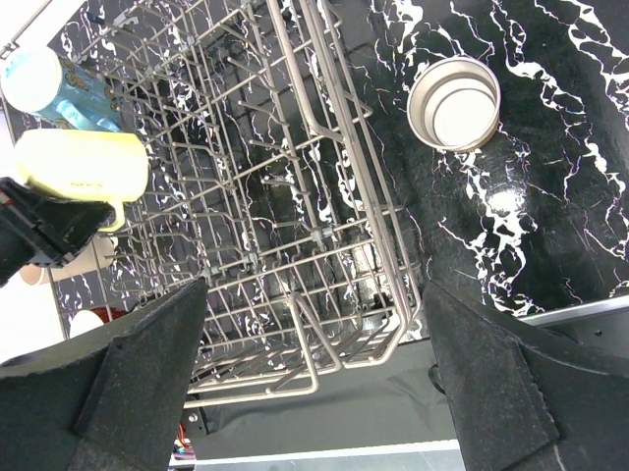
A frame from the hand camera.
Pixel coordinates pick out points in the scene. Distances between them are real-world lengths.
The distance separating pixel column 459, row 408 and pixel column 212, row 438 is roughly 615 mm.
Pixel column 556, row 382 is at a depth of 67 mm.
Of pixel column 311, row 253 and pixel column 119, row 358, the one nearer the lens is pixel column 119, row 358.
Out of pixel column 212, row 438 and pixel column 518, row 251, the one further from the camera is pixel column 212, row 438.
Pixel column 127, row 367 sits 88 mm from the camera.
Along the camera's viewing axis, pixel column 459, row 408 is 113 mm out.
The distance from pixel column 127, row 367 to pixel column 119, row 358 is 5 mm.
